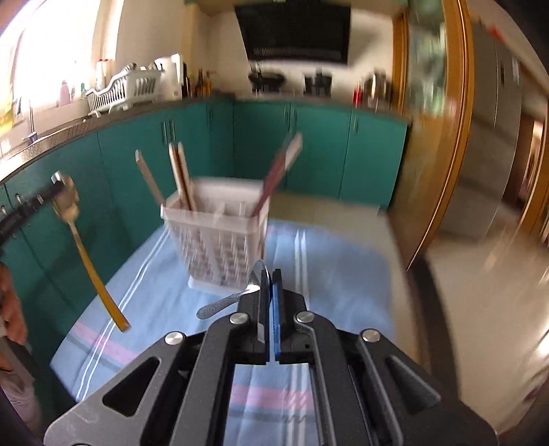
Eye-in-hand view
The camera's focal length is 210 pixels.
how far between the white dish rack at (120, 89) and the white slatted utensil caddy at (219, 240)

About 874 millimetres, straight-line.

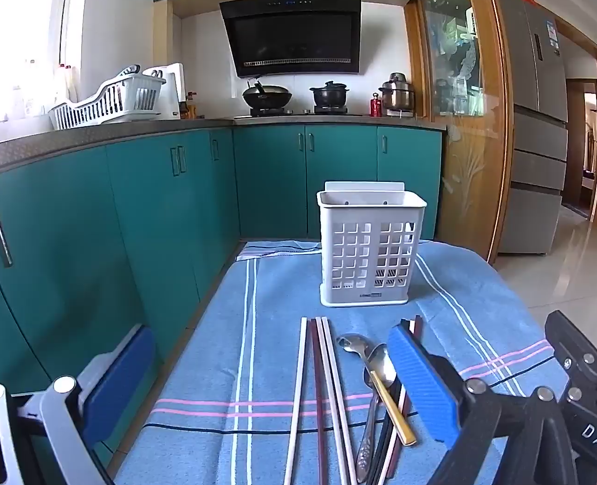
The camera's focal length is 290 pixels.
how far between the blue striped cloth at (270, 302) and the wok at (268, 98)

About 1540 millimetres, straight-line.

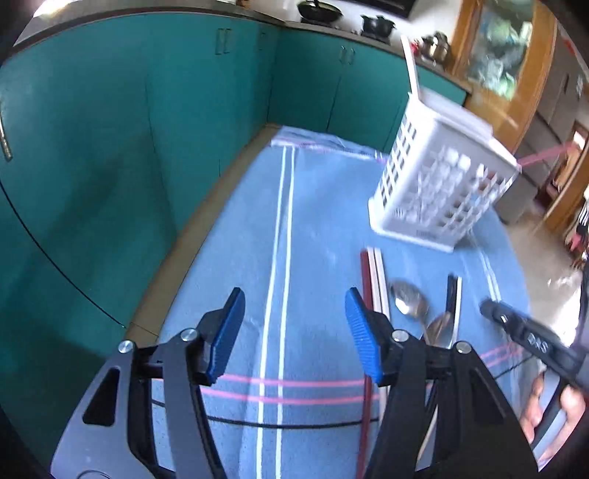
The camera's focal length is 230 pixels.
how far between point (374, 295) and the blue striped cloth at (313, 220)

About 106 millimetres, straight-line.

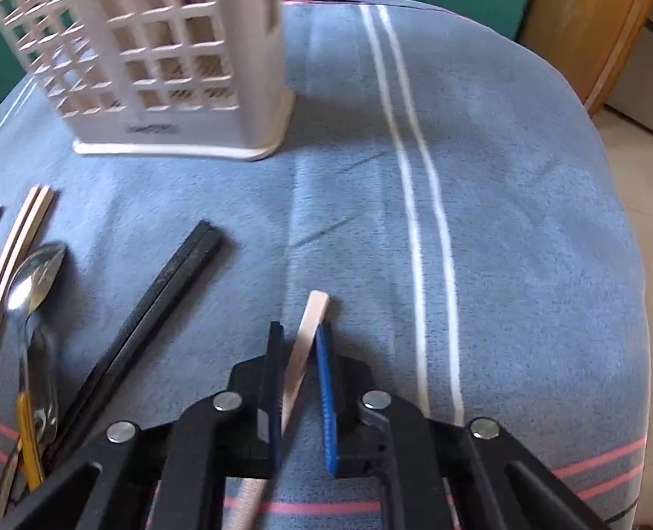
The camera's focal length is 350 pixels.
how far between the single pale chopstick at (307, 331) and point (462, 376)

About 63 millimetres, straight-line.

